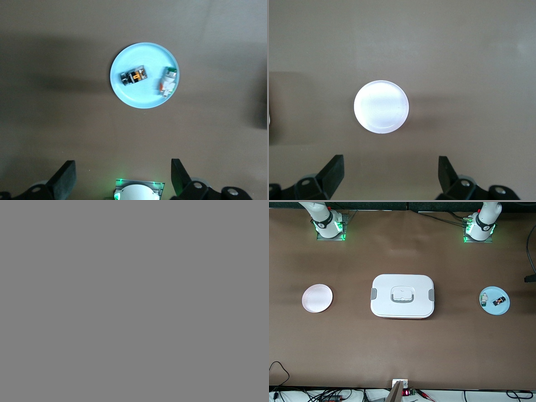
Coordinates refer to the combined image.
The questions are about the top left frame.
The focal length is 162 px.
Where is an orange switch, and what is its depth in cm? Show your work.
Location: (135, 76)
Edge pixels: (121, 81), (145, 71)
Span in pixels = √((145 − 121)² + (81 − 71)²) = 26 px
Physical span ≈ 6.7 cm
Distance from the camera = focal length × physical span / span in pixels = 162 × 6.7 / 26 = 41.7 cm
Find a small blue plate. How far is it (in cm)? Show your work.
Location: (137, 98)
Edge pixels: (109, 75), (179, 75)
Span in pixels = 179 − 109 = 70 px
Physical span ≈ 18.8 cm
Distance from the camera = focal length × physical span / span in pixels = 162 × 18.8 / 70 = 43.5 cm
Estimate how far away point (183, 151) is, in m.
0.571
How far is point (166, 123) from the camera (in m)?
0.520
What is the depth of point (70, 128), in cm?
53.5
